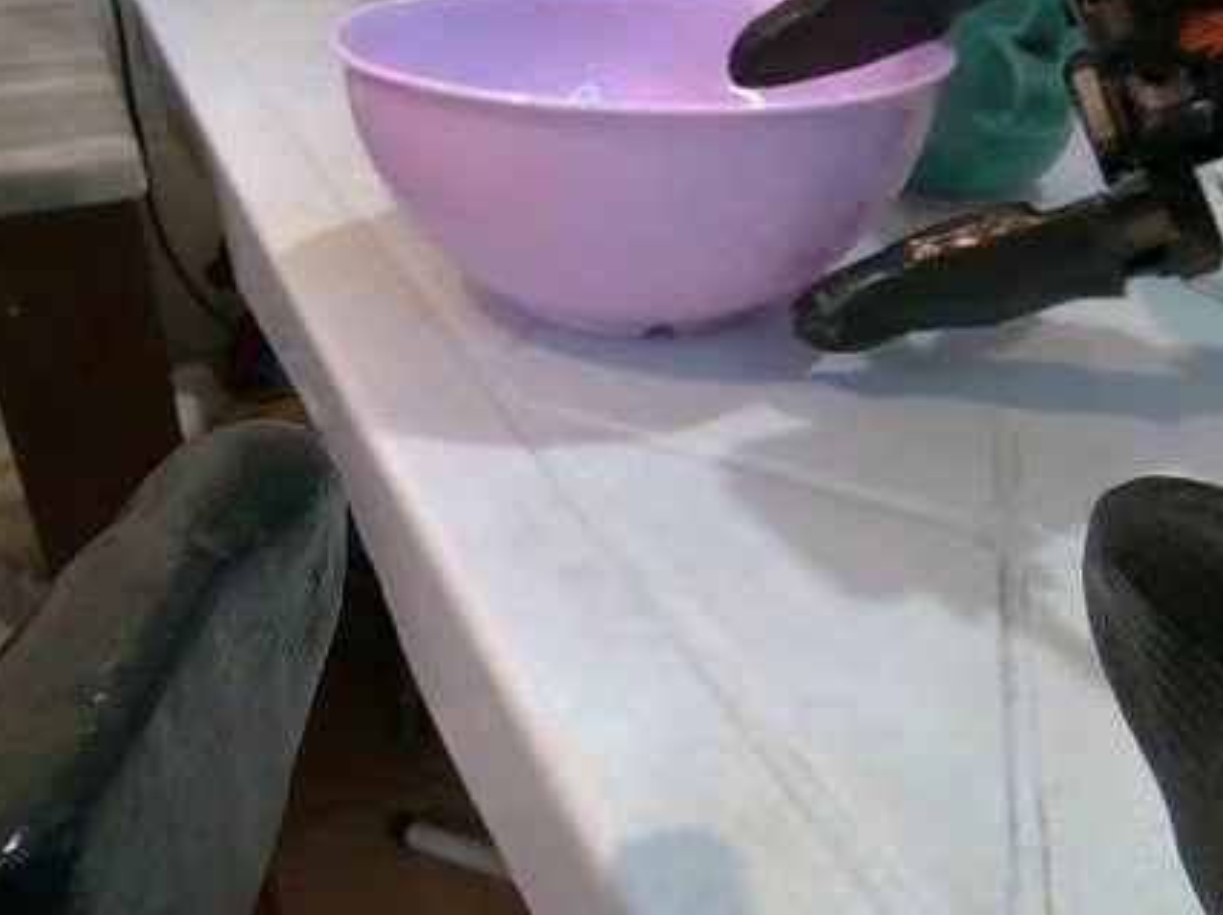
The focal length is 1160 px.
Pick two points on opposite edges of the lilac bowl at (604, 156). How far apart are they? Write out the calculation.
Actual size ≈ 12.1 cm
Edges: (372, 156), (916, 156)
Size in pixels = 916 - 372 = 544 px
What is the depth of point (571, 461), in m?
0.240
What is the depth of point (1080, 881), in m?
0.153
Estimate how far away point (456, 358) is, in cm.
28.1
